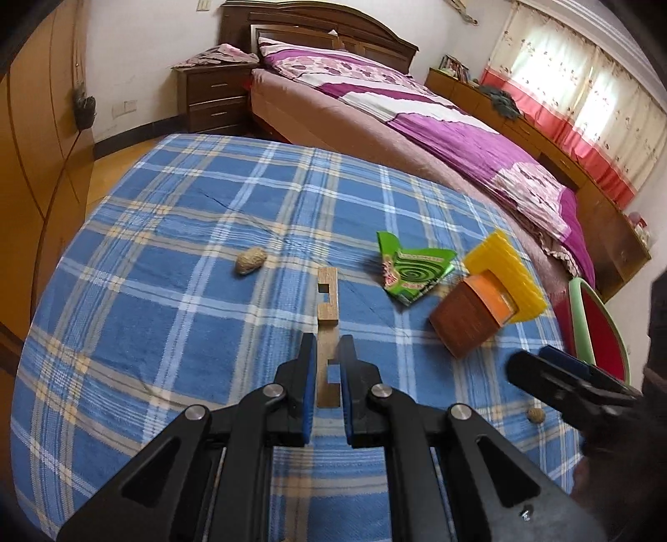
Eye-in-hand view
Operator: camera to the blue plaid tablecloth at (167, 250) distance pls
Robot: ~17.2 centimeters
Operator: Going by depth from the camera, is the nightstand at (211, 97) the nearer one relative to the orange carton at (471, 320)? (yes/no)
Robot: No
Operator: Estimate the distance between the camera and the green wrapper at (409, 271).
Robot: ~20.9 centimeters
